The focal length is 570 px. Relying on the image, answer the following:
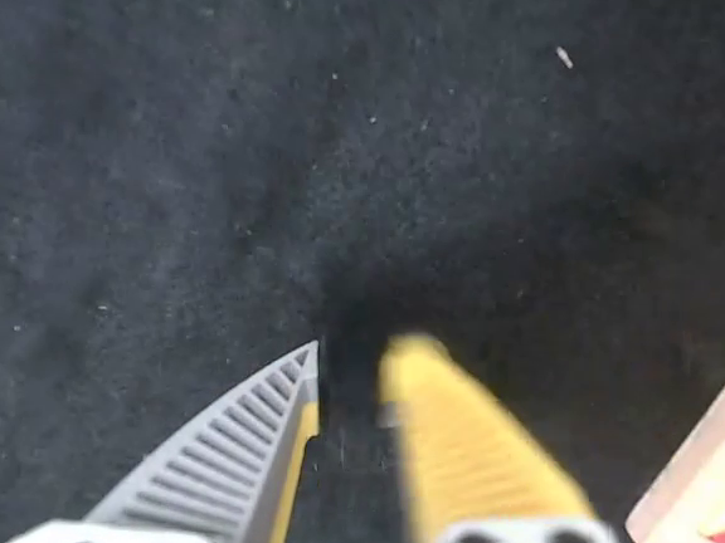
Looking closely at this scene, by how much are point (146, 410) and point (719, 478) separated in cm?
13.0

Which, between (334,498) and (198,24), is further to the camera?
(334,498)

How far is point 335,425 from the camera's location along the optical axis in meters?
0.131

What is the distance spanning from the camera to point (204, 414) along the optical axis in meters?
0.099

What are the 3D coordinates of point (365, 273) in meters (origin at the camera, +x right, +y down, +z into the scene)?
(0.001, 0.000, 0.120)

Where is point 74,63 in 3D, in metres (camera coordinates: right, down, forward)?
(-0.054, -0.039, 0.107)

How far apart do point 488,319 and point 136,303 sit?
75mm

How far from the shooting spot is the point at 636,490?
13.8cm

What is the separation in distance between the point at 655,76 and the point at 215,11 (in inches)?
3.28

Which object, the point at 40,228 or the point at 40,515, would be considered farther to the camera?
the point at 40,515

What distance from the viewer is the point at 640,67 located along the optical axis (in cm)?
11.0

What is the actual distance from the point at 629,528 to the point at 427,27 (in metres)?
0.124

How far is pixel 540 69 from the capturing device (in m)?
0.109

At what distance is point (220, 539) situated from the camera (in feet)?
0.246

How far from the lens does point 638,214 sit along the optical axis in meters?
0.118

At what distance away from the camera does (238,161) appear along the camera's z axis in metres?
0.113

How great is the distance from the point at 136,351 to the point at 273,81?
64mm

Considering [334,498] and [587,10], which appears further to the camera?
[334,498]

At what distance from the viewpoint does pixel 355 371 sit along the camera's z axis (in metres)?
0.127

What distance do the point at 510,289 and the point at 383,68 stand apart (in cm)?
5.2

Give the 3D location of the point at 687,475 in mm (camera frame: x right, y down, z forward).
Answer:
(74, 46, 131)
